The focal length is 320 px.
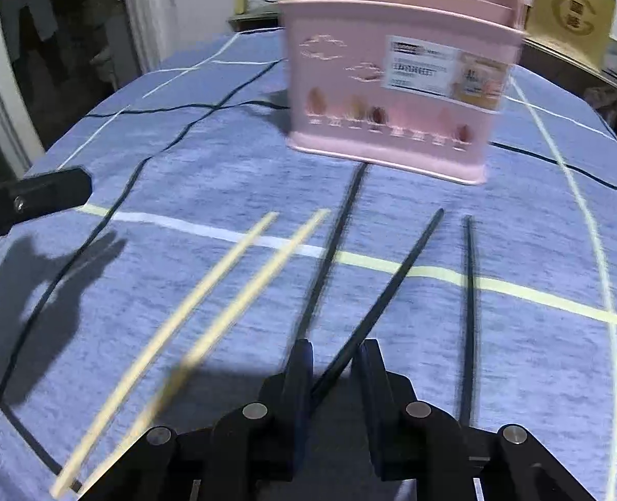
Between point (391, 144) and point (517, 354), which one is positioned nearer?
point (517, 354)

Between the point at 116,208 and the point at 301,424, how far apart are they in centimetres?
20.1

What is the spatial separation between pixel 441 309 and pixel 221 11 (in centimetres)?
138.6

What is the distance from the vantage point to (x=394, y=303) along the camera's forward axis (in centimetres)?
13.7

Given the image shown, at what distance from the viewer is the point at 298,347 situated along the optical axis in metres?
0.110

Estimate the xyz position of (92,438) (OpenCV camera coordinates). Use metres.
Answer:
(-0.102, 0.082, 0.100)

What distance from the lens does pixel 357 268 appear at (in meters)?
0.151

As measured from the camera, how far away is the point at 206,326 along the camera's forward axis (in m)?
0.136

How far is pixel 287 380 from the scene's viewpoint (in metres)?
0.090

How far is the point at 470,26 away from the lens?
11.9cm

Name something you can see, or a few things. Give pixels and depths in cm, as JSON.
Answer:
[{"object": "pink utensil basket", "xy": [403, 85], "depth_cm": 16.4}]

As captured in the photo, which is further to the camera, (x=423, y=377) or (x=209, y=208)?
(x=209, y=208)

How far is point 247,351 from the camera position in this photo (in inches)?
5.05

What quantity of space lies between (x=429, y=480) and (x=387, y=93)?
19.1cm

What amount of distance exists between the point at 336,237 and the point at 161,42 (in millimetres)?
1213

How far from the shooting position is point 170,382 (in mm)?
120

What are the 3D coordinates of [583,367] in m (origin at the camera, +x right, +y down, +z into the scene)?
(0.132, 0.055, 0.102)

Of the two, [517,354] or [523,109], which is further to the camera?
[523,109]
